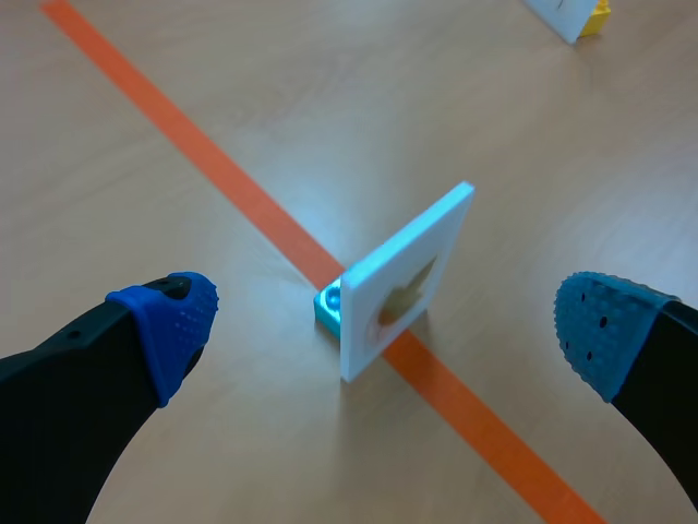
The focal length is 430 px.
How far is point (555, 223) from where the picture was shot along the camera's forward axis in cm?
25.5

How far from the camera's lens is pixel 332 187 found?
257mm

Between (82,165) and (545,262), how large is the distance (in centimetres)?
27.7

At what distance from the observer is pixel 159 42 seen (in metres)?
0.305

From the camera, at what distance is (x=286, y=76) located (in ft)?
0.972

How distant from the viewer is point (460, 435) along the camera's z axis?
0.650 feet

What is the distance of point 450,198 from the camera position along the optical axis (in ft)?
0.506

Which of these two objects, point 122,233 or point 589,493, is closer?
point 589,493

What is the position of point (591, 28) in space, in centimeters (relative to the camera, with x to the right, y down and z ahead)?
(19.0, -19.2, 33.8)

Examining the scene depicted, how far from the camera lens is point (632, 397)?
0.278ft

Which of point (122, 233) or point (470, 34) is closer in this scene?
point (122, 233)

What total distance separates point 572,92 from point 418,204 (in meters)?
0.160

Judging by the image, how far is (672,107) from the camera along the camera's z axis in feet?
1.012

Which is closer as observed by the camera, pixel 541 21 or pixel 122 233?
pixel 122 233

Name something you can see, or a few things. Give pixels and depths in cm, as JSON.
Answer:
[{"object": "leaf card", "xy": [406, 282], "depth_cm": 16.8}]

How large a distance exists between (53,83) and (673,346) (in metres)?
0.354

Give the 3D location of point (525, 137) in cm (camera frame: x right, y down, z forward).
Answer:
(11.5, -8.9, 28.6)

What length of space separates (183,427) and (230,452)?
2.4cm
